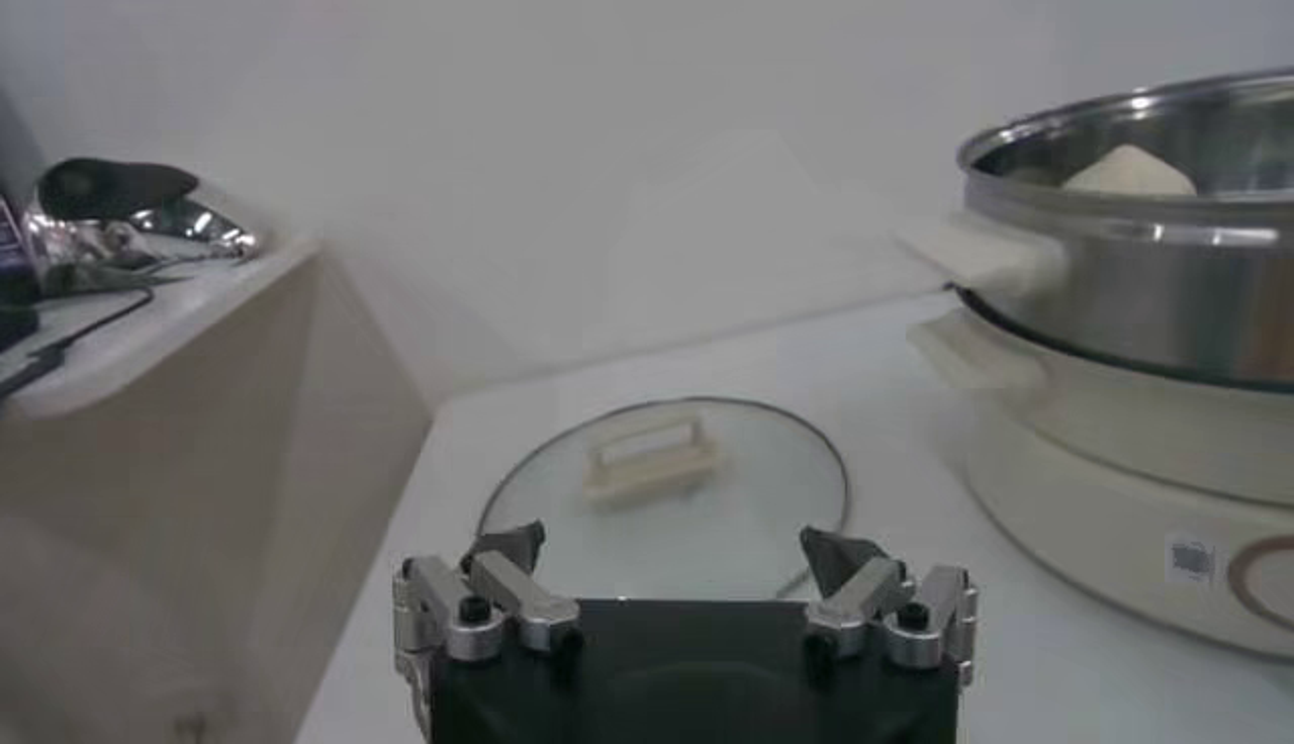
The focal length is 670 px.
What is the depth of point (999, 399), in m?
0.332
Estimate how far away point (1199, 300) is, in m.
0.250
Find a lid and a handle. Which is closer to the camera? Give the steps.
Lid: pixel (676, 492), depth ≈ 50.6 cm
Handle: pixel (995, 257), depth ≈ 29.8 cm
Depths: 29.8 < 50.6
Closer: handle
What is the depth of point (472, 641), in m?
0.141
